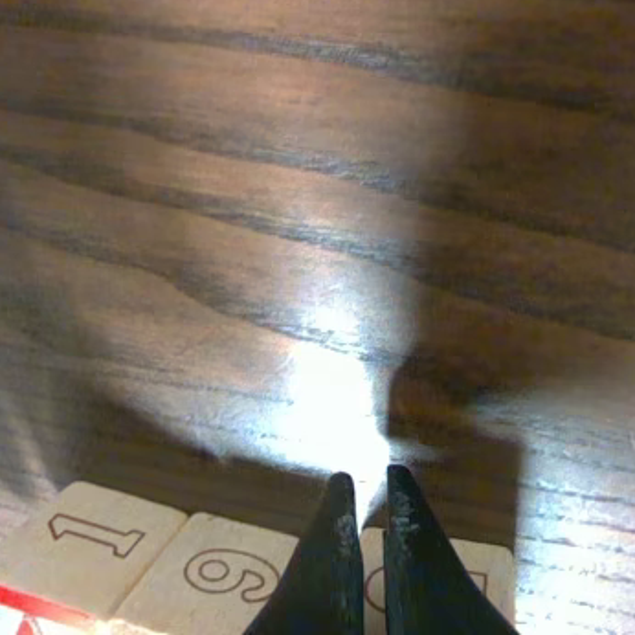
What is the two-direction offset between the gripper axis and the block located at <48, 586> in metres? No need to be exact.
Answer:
0.05 metres left; 0.02 metres down
